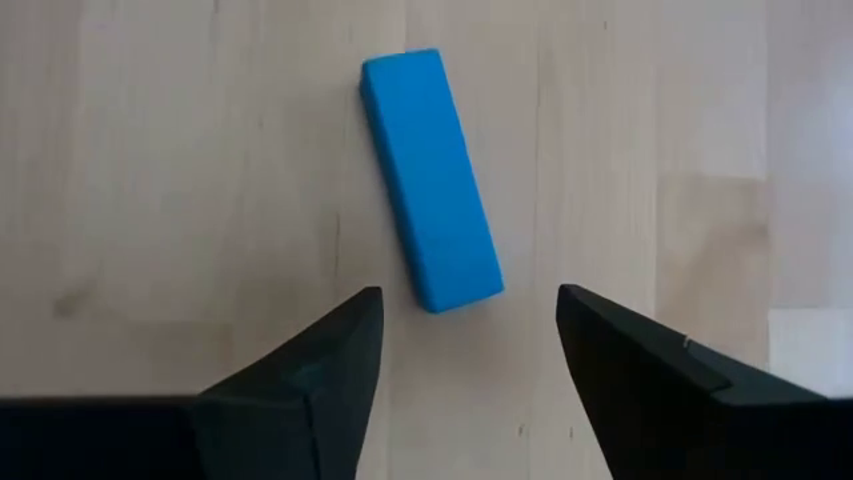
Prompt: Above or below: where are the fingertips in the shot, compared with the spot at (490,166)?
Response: Below

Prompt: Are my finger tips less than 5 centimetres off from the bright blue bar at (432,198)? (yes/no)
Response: Yes

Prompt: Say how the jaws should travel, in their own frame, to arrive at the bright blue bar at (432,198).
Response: Left by 0.8 centimetres; up by 2.3 centimetres; forward by 2.5 centimetres

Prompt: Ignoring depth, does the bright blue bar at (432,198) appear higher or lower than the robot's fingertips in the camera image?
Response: Higher

